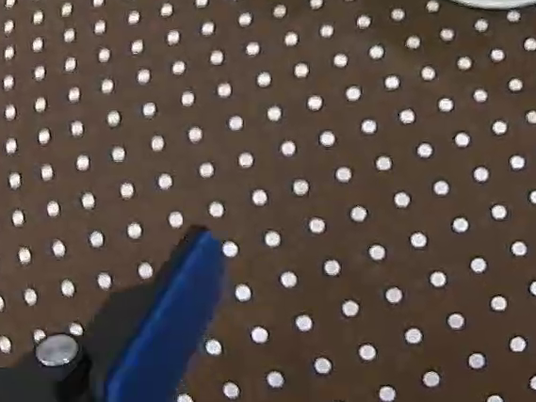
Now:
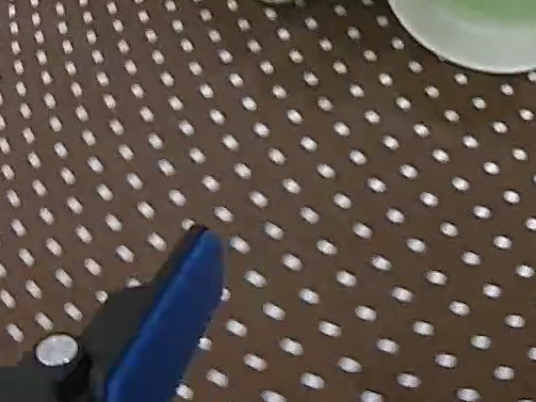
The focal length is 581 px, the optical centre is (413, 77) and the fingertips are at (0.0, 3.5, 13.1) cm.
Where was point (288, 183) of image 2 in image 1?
[225, 92]
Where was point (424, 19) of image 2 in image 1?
out of view
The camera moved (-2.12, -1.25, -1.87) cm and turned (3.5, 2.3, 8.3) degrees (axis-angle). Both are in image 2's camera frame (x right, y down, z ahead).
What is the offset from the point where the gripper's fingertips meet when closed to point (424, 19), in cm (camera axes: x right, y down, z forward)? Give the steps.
Same point in image 1: out of view, so can't triangulate
Depth by eye ≈ 20.8 cm
Right of the camera = (x - centre x) × depth / focal length = (424 - 413) × 20.8 / 581 = 0.4 cm
Down from the camera = (y - centre y) × depth / focal length = (19 - 77) × 20.8 / 581 = -2.1 cm
Offset = (right, down, depth) - fingertips = (0.4, -2.1, 20.8) - (0.0, 3.5, 13.1) = (0.4, -5.6, 7.7) cm
Between the fingers? no
